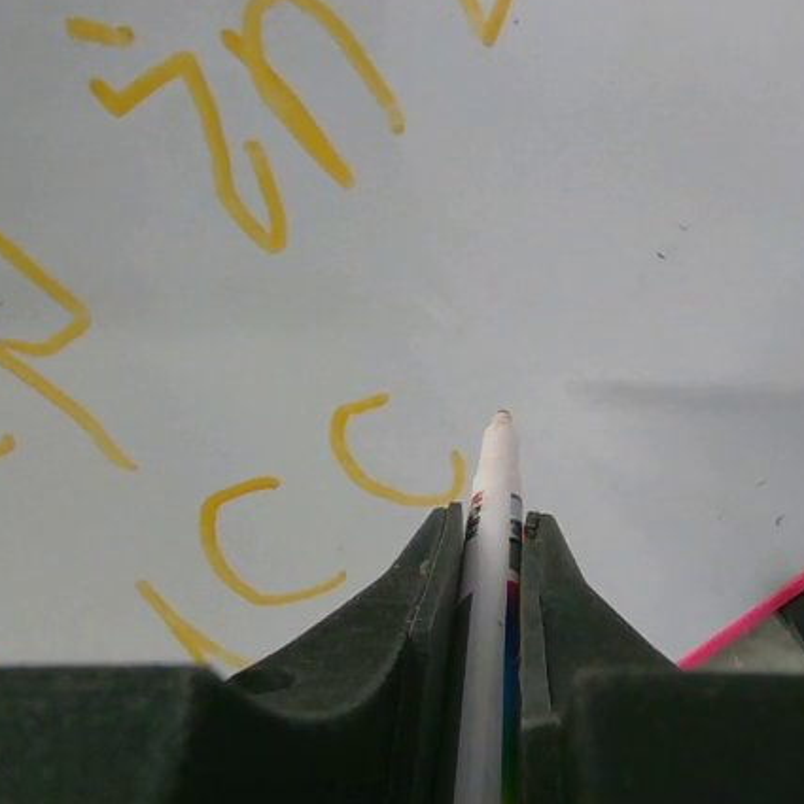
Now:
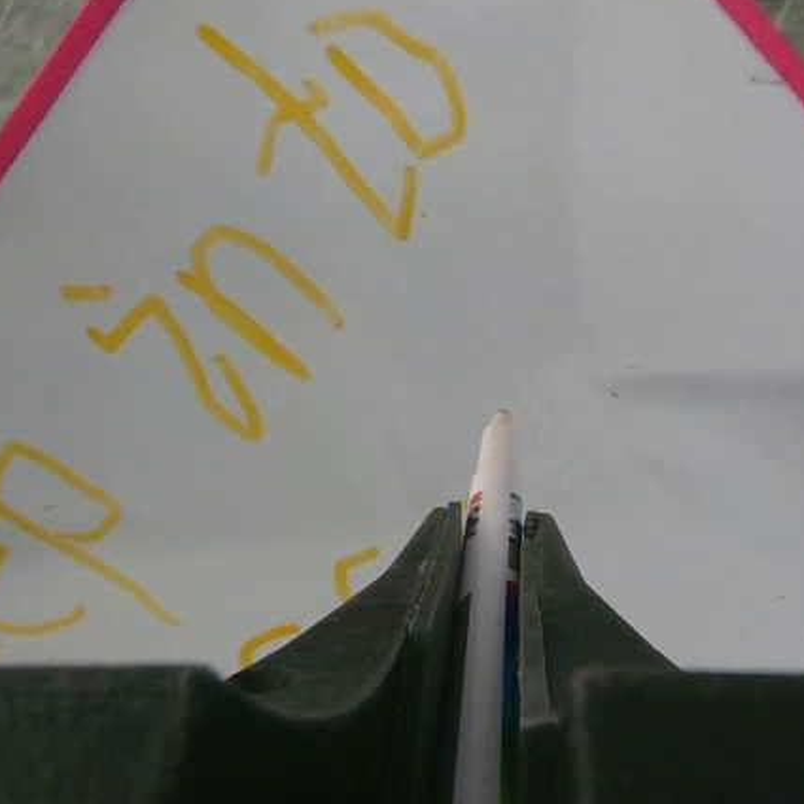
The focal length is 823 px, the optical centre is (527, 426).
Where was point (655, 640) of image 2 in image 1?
[652, 511]
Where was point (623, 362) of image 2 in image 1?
[678, 215]
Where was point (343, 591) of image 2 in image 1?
[348, 445]
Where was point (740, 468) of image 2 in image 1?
[762, 337]
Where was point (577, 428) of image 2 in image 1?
[622, 281]
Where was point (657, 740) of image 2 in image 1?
on the gripper
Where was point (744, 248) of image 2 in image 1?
out of view
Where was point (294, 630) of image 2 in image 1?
[283, 490]
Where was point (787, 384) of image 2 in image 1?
out of view
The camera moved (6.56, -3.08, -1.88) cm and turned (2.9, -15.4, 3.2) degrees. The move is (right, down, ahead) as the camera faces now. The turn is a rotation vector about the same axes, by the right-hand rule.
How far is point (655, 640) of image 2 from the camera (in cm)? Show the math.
Same point in image 1: (652, 511)
Lens distortion: small
With the camera's turn undone = (652, 511) rotated by (-2.9, 15.4, -3.2) degrees = (902, 548)
Shift in x = 902 - 655 = 247 px
Pixels from centre = 902 - 527 = 375 px
Depth = (focal length * move right - pixels from centre * move ahead) / shift = (823 * 6.56 - 375 * (-1.88)) / 247 = (5398.88 - (-705)) / 247 = 6103.88 / 247 = 24.7 cm
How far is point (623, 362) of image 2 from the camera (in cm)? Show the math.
Same point in image 1: (678, 215)
Lens distortion: small
With the camera's turn undone = (678, 215) rotated by (-2.9, 15.4, -3.2) degrees = (909, 227)
Shift in x = 909 - 623 = 286 px
Pixels from centre = 909 - 527 = 382 px
Depth = (focal length * move right - pixels from centre * move ahead) / shift = (823 * 6.56 - 382 * (-1.88)) / 286 = (5398.88 - (-718.16)) / 286 = 6117.04 / 286 = 21.4 cm
